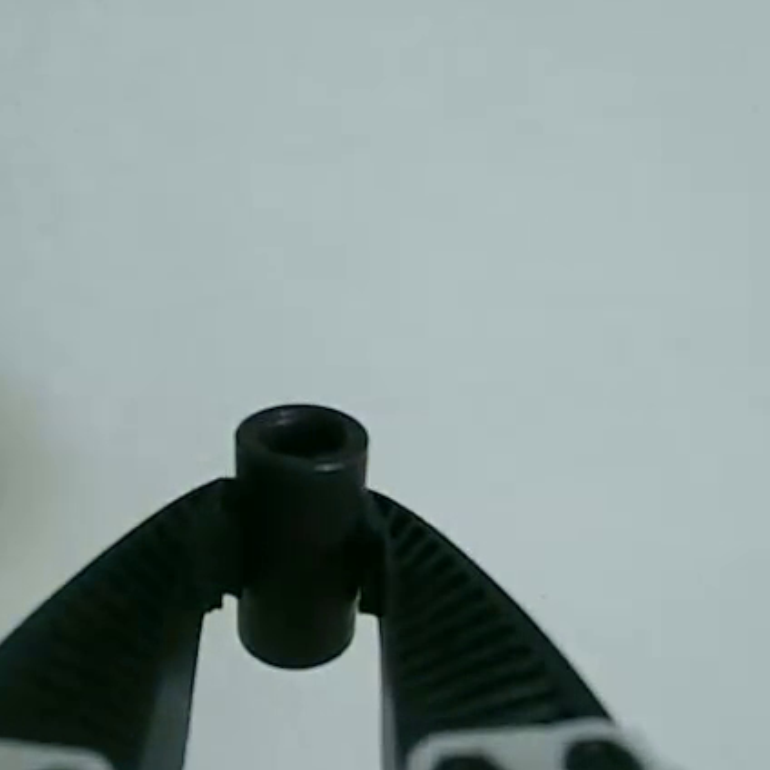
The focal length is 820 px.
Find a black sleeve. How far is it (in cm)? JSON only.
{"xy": [300, 503], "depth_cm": 11.9}
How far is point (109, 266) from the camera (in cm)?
19.8
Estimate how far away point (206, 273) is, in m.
0.20
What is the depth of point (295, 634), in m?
0.13
